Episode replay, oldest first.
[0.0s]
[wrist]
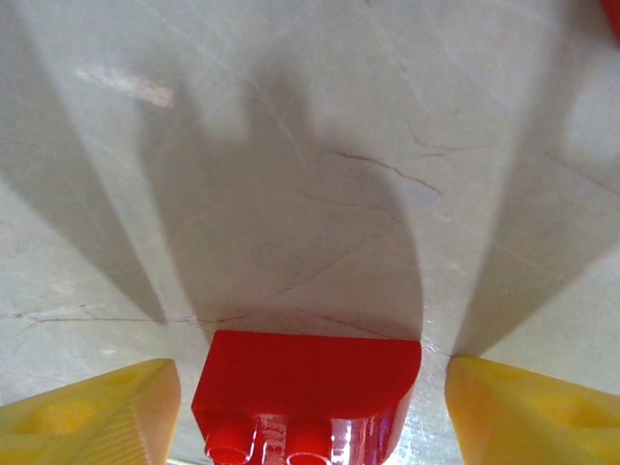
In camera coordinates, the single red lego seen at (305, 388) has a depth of 0.08m.
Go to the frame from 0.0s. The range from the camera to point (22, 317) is 0.09m.
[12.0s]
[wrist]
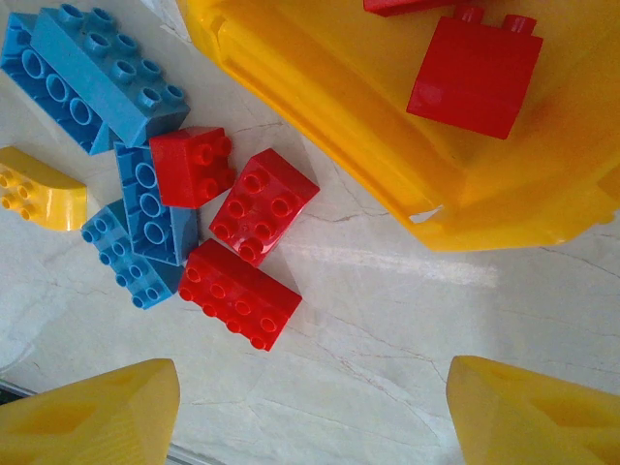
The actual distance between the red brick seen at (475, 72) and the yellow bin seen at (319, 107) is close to 0.05m.
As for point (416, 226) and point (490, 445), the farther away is point (416, 226).
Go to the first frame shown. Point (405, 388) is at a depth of 0.08m.
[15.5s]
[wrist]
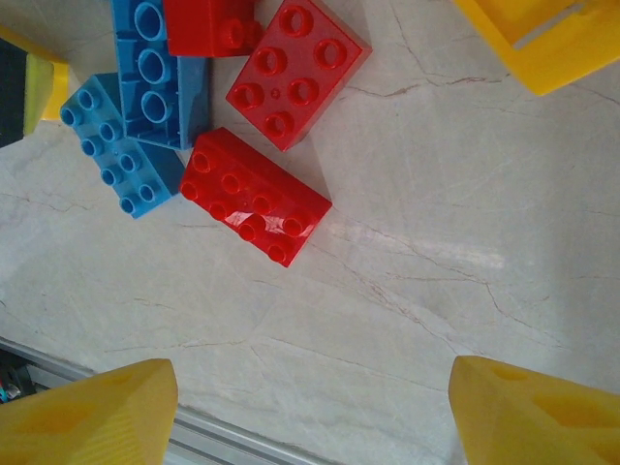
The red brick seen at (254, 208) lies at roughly 0.16m from the camera.
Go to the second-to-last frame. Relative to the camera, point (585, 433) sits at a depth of 0.06m.
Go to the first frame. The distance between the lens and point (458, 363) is 0.09m.
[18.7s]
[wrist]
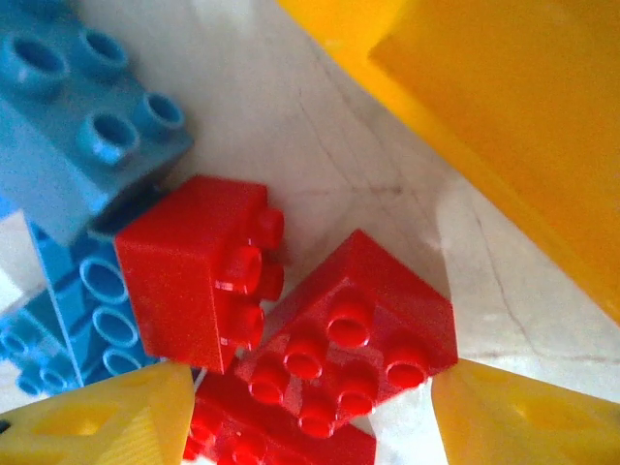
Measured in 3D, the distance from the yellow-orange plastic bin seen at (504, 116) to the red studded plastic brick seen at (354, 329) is 0.05m.
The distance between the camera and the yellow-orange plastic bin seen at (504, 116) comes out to 0.07m.
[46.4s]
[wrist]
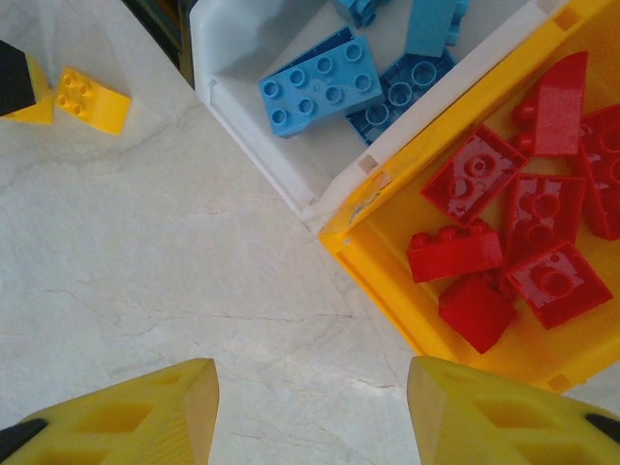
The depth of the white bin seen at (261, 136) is 0.22m.
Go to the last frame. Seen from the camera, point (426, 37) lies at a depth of 0.19m.
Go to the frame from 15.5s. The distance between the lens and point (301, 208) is 0.16m.
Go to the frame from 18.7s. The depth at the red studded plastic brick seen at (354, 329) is 0.08m.
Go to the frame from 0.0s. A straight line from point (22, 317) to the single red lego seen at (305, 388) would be 0.07m long.
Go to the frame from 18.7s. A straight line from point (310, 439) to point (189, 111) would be 0.10m long.
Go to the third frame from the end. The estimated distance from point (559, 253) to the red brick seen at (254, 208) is 0.12m.
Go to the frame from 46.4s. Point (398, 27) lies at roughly 0.23m from the camera.
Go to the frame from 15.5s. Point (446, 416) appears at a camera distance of 0.20m.
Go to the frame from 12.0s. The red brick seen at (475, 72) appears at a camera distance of 0.11m.
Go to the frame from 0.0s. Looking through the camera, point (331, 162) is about 0.06m away.
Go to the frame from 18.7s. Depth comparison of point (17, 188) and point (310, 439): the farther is point (310, 439).
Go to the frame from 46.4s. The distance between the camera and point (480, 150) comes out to 0.20m.
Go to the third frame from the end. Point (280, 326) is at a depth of 0.22m.
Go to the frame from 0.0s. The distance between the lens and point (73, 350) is 0.10m.
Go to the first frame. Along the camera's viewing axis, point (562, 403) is 0.07m out.
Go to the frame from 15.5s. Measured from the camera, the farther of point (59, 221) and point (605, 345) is point (59, 221).
